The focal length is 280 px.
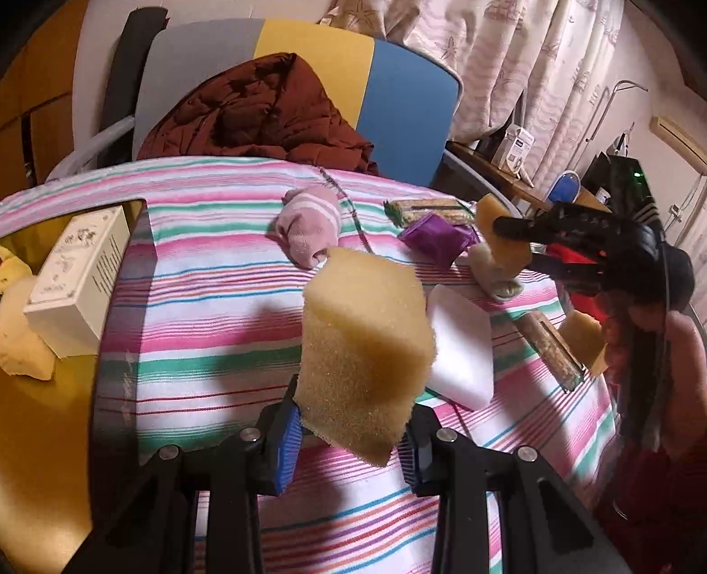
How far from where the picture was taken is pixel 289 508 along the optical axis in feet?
0.314

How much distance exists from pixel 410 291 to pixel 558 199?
83.68 inches

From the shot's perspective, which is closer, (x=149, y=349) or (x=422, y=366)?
(x=422, y=366)

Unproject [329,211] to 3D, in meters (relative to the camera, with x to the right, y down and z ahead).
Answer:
(-0.020, -0.065, 0.229)

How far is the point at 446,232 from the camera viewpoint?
0.281 meters

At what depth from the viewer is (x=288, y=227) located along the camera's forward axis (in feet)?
0.715

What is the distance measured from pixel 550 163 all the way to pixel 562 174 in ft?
1.013

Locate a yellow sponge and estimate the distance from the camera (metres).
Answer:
(362, 354), 0.072 metres

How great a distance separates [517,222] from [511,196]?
91.9 cm

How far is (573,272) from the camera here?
0.643 ft

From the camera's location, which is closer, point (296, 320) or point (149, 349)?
point (149, 349)

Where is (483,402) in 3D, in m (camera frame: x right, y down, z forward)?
(0.087, 0.074, 0.156)

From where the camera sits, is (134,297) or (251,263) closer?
(134,297)

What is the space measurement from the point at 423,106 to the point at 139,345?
1.059m

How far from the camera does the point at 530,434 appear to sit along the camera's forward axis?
16.0cm

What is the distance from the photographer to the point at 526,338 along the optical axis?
247 millimetres

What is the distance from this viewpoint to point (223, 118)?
2.041ft

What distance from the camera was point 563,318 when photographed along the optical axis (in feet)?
1.066
